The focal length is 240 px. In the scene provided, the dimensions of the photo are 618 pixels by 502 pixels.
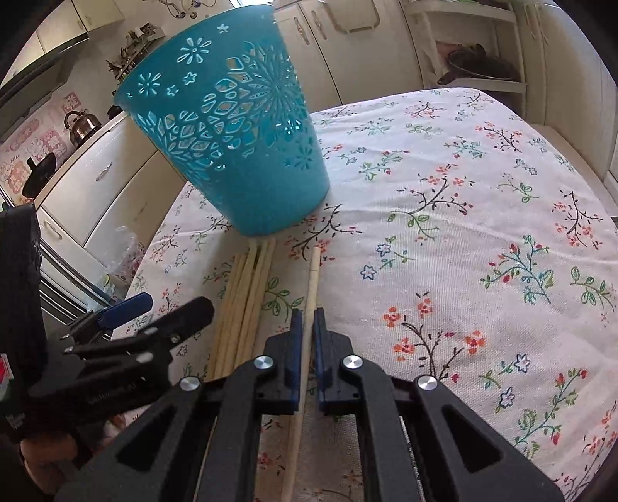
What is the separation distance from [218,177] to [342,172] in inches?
4.43

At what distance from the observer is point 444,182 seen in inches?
6.03

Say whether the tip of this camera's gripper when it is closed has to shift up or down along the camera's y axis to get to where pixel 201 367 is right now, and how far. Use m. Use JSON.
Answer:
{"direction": "down", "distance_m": 0.036}

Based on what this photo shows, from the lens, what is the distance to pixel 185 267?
0.211m

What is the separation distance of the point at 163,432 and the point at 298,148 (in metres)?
0.167

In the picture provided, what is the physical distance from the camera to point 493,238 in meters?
0.113

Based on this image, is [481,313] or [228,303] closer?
[481,313]

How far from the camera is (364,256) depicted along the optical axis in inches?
5.67

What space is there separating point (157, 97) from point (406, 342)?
0.596 ft

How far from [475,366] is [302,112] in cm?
18.0

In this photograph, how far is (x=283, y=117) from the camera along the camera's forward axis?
5.01 inches

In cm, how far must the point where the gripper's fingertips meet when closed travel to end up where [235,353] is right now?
5.2

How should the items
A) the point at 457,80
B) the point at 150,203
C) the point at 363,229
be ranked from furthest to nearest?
the point at 150,203
the point at 457,80
the point at 363,229

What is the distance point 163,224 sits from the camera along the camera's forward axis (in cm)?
28.7

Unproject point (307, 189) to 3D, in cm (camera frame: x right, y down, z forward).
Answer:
(-0.2, -5.3, 17.3)

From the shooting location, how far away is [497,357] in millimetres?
78

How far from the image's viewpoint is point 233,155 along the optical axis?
128 mm

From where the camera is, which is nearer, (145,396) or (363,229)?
(145,396)

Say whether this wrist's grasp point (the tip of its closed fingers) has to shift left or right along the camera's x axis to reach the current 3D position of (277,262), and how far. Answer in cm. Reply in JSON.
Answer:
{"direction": "left", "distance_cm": 2.4}

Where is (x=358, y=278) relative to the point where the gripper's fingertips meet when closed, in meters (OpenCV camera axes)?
(0.027, -0.025, 0.007)

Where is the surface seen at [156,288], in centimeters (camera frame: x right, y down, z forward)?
(-16.1, 3.0, 21.0)

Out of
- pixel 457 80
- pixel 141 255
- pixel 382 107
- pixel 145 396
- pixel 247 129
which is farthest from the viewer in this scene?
pixel 141 255

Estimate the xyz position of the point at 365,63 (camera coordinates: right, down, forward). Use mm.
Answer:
(219, -773, 682)

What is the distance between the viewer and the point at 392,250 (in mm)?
139

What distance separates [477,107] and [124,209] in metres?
1.445

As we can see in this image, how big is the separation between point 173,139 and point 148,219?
1.343 metres

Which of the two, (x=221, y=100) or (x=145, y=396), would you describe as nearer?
(x=145, y=396)
